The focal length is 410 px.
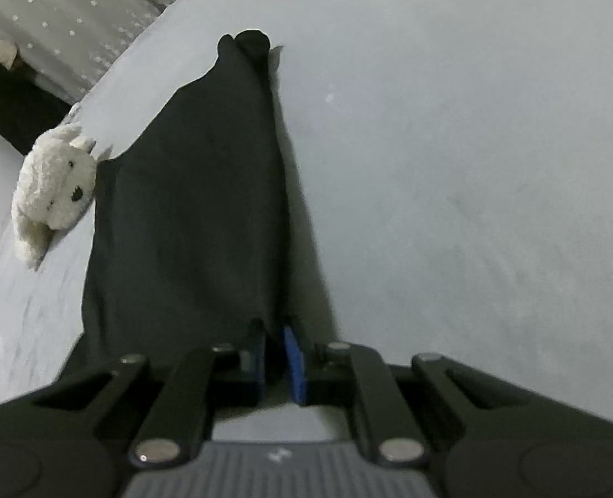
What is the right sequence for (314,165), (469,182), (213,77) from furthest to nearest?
(213,77) → (314,165) → (469,182)

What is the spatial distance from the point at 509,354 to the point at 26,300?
652mm

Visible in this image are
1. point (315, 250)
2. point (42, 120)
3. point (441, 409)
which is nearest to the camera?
point (441, 409)

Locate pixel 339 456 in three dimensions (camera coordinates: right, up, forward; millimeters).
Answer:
(5, -32, 57)

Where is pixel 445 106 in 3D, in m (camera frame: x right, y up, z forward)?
(0.070, 0.070, 0.190)

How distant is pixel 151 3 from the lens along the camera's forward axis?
6.345ft

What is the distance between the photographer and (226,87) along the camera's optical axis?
0.998 feet

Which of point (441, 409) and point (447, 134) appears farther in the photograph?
point (447, 134)

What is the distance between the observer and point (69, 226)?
0.54 m

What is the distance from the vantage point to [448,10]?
0.22 metres

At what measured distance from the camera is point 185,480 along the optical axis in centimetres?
5.1

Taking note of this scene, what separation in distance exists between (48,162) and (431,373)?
22.80 inches

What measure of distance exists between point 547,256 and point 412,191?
0.07 metres

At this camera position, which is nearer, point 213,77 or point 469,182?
point 469,182

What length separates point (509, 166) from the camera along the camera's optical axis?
0.15 meters

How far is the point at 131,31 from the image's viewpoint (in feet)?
6.67

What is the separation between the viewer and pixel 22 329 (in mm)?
484

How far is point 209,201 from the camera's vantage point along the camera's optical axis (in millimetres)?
247

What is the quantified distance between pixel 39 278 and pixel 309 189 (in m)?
0.52

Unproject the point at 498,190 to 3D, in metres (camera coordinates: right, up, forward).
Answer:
(0.077, 0.022, 0.151)

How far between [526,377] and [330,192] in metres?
0.14

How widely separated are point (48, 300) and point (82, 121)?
0.80 m

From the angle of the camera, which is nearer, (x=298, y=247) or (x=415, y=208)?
(x=415, y=208)
